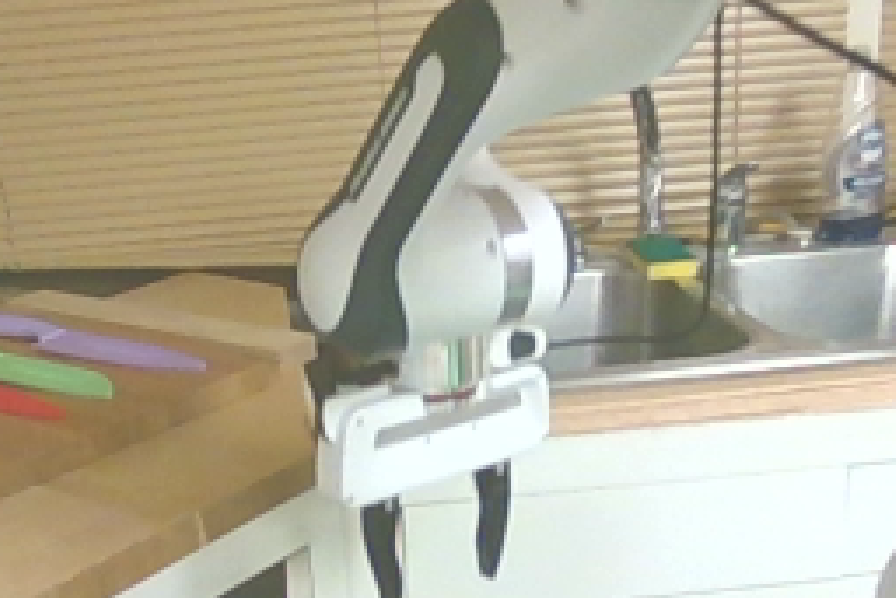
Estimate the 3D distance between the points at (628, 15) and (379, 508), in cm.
43.3
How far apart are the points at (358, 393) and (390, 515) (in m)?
0.099
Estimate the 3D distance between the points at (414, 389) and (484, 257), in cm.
15.9
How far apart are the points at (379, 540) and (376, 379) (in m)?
0.125
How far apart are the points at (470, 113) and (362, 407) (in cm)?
28.4
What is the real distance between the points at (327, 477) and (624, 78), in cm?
37.5
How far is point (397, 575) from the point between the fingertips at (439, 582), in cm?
5.6
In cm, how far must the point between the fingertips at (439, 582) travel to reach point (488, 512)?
6.6
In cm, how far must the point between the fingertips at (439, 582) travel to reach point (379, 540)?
7.6
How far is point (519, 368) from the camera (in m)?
1.030
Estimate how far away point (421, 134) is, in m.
0.749
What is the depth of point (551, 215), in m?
0.877
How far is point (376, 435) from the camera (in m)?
0.982
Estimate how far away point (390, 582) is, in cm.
104.1
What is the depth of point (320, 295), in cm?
85.0
